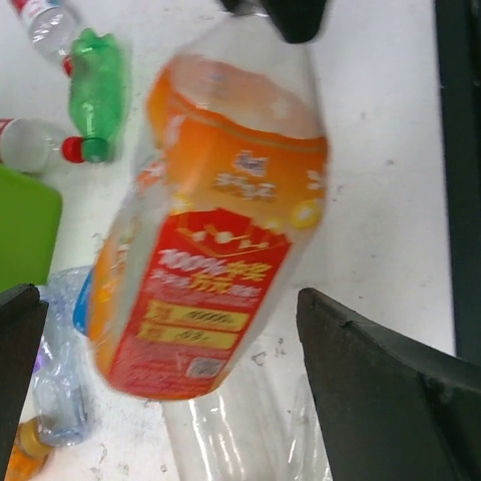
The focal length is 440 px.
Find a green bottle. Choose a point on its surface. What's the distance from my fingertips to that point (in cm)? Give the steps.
Where the fingertips would meet: at (167, 295), depth ≈ 14.9 cm
Green bottle: at (97, 64), depth ≈ 51.1 cm
Ahead = object depth - fingertip depth = 51.1 - 14.9 = 36.2 cm
Right of the fingertips ≈ -9.5 cm
Down from the fingertips ≈ -23.1 cm
Total distance = √(ahead² + right² + down²) = √(36.2² + (-9.5)² + (-23.1)²) = 44.0 cm
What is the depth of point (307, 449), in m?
0.340
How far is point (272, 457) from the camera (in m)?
0.354
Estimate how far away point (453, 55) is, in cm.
34.1
